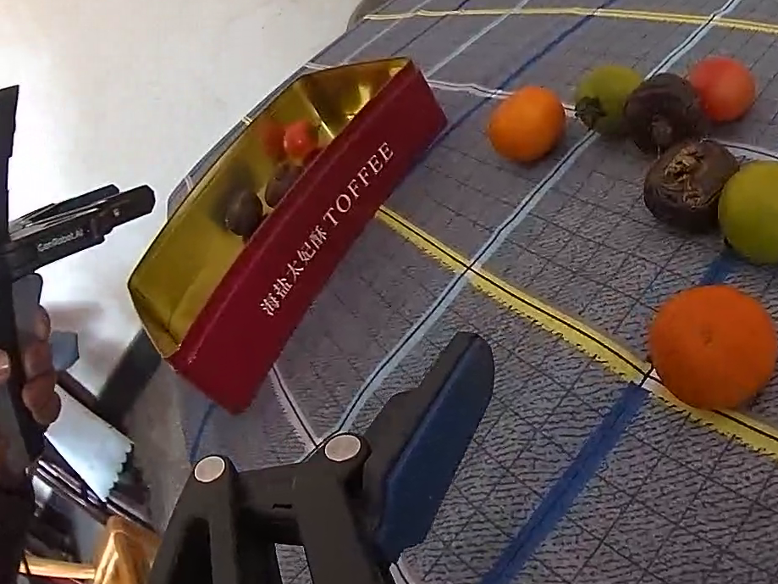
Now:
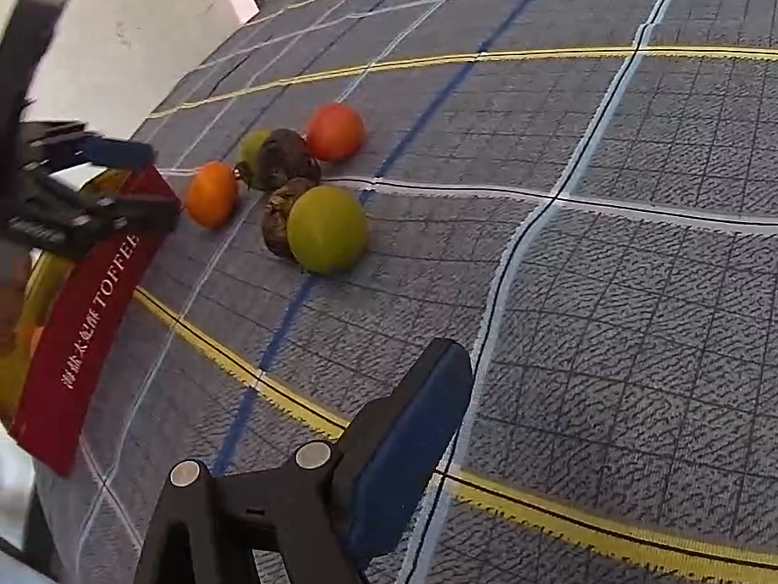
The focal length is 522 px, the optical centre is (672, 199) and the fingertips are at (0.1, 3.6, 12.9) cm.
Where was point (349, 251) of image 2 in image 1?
out of view
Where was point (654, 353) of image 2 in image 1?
out of view
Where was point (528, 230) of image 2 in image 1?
out of view
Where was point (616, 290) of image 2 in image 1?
out of view
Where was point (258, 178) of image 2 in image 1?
[616, 121]
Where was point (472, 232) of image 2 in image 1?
out of view
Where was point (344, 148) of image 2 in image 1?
[734, 111]
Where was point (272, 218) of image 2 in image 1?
[674, 179]
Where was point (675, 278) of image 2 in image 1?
out of view
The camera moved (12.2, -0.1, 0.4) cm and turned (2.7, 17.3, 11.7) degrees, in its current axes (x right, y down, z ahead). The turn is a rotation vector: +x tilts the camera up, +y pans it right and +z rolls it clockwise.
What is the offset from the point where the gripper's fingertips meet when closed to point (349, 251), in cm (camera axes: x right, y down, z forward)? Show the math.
Match in image 1: out of view, so can't triangulate
Depth by eye ≈ 17.7 cm
Right of the camera ≈ -12.8 cm
Down from the camera ≈ 2.0 cm
Offset = (right, down, depth) − fingertips = (-12.8, 2.0, 17.7) − (0.1, 3.6, 12.9) = (-12.9, -1.6, 4.8) cm
Between the fingers? no
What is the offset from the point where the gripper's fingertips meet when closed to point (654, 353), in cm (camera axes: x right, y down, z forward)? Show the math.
Match in image 1: out of view, so can't triangulate
Depth by eye ≈ 14.5 cm
Right of the camera = (x − centre x) × depth ÷ focal length = (654 − 672) × 14.5 ÷ 522 = -0.5 cm
Down from the camera = (y − centre y) × depth ÷ focal length = (353 − 199) × 14.5 ÷ 522 = 4.3 cm
Offset = (right, down, depth) − fingertips = (-0.5, 4.3, 14.5) − (0.1, 3.6, 12.9) = (-0.6, 0.7, 1.6) cm
Between the fingers? maybe
